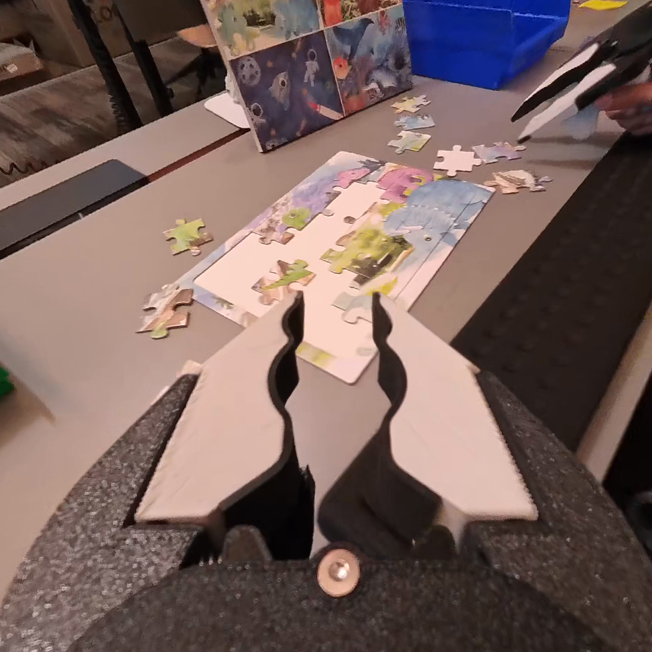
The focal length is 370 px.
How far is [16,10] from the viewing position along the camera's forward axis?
3.197 m

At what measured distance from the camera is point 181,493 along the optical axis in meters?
0.067

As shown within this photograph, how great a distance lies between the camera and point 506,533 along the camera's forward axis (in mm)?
58

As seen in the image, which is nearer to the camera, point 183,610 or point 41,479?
point 183,610

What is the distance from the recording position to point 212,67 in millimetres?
2601

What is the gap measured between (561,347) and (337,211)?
274 mm

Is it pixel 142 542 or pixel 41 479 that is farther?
pixel 41 479

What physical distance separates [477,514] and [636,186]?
441 mm

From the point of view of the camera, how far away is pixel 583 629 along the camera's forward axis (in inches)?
1.73

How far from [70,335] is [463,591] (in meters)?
0.393

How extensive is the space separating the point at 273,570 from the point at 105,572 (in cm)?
2.6

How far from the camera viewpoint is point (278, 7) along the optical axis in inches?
18.88

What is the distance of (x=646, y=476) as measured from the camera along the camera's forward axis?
0.942 feet

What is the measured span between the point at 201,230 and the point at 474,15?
505 millimetres

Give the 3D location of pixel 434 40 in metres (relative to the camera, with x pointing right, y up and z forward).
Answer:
(0.178, 0.461, 0.600)

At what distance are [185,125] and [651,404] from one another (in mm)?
723

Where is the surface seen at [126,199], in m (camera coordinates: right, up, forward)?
(-0.253, 0.161, 0.493)

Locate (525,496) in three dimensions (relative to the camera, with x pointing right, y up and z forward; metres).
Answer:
(0.036, -0.030, 0.063)

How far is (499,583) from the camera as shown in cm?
4.9

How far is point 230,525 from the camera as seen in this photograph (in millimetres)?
64
